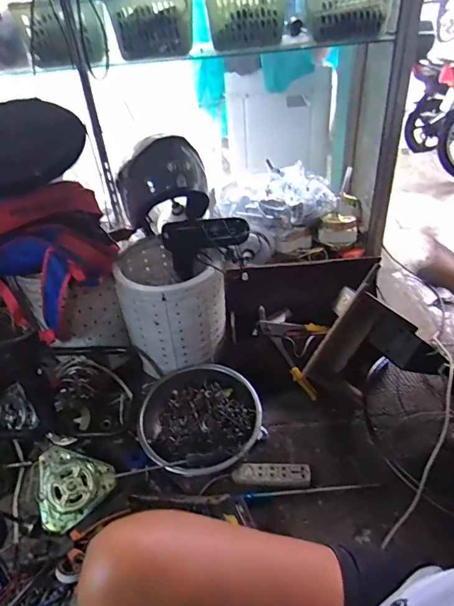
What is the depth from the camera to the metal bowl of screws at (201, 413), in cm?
103.7
